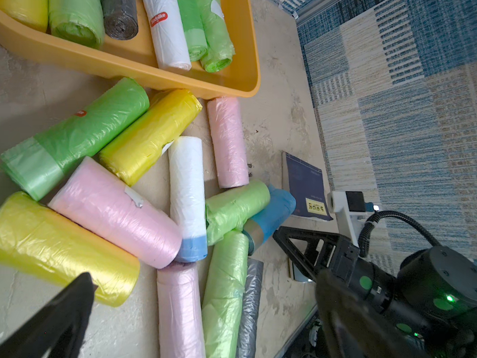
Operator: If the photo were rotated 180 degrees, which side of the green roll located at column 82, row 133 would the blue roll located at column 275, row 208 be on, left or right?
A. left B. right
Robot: A
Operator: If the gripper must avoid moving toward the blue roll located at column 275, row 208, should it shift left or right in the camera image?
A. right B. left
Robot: B
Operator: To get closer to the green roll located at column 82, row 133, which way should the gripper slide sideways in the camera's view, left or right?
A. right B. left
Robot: B
